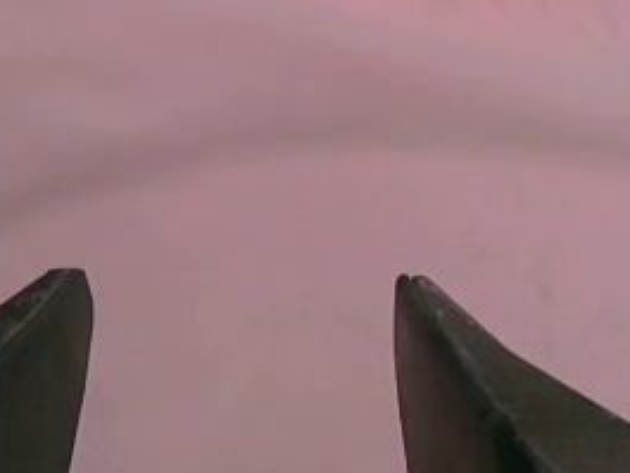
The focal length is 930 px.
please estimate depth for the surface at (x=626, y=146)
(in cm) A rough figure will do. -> Its depth is about 36 cm.
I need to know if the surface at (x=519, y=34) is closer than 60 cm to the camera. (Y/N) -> Y
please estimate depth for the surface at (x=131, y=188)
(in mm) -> The camera is 283 mm from the surface at (x=131, y=188).
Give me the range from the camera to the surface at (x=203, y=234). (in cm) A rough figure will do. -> Roughly 29 cm.
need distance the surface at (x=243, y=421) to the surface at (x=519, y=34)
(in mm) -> approx 176 mm
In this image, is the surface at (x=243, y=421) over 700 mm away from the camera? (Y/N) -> N
